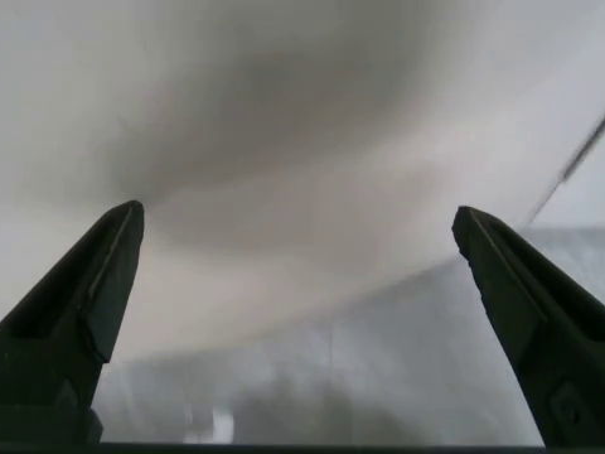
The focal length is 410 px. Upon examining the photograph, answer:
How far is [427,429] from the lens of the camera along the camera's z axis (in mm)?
613

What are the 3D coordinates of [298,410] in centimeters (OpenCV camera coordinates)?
(-0.8, 30.8, 69.4)

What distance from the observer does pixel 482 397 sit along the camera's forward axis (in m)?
0.598

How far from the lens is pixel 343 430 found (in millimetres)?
658

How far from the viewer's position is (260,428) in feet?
2.321

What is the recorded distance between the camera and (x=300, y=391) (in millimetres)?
699

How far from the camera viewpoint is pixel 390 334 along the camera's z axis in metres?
0.669

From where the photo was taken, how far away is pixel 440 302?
2.136 ft

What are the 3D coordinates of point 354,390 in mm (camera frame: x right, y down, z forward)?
(82, 261, 666)

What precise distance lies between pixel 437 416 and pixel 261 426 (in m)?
0.292

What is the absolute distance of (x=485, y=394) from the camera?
59.7cm

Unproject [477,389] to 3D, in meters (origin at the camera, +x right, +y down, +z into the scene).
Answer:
(0.246, 0.230, 0.603)

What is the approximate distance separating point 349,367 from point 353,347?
0.032m

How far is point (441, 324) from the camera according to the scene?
2.115 ft

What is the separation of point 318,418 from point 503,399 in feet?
0.908
